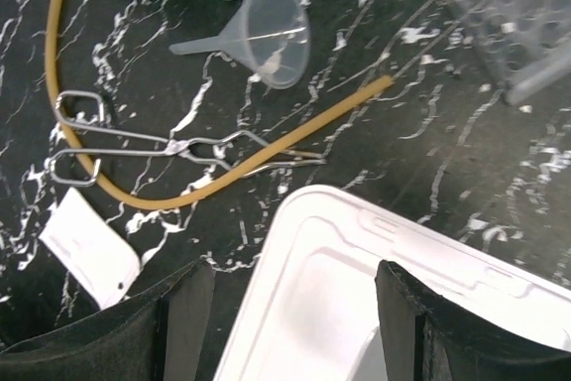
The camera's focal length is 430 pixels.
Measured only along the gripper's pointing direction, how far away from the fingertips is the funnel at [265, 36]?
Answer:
About 8.1 in.
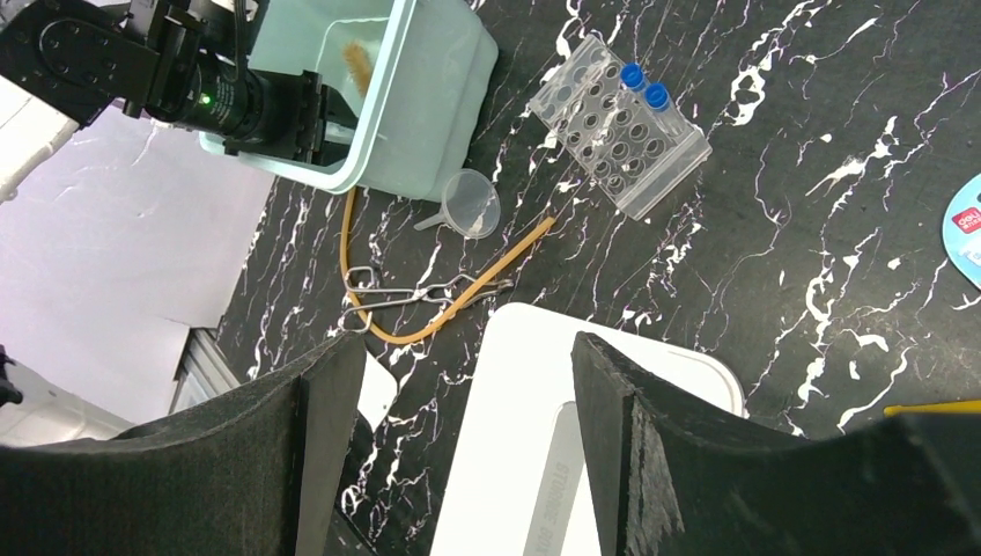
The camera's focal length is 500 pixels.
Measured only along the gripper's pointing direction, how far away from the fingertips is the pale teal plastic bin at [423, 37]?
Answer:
About 12.7 in.
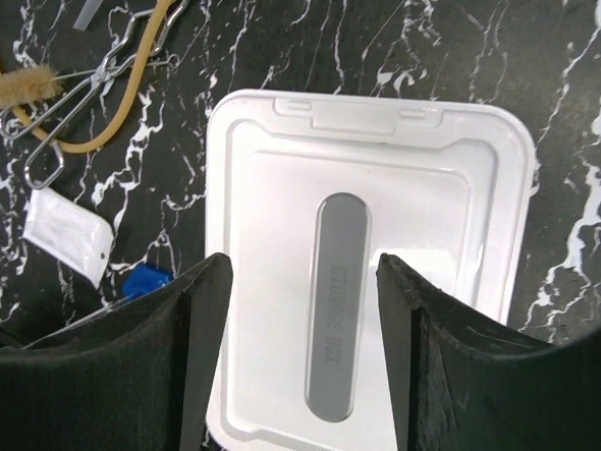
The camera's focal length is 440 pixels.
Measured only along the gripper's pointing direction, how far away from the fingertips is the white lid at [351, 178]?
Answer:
About 4.6 in.
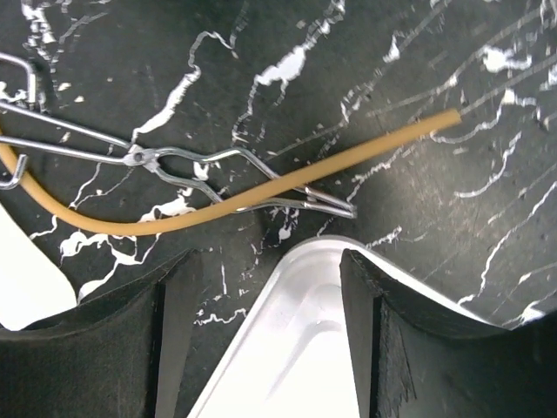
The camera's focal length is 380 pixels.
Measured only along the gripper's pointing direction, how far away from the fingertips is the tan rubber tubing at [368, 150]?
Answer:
About 2.3 in.
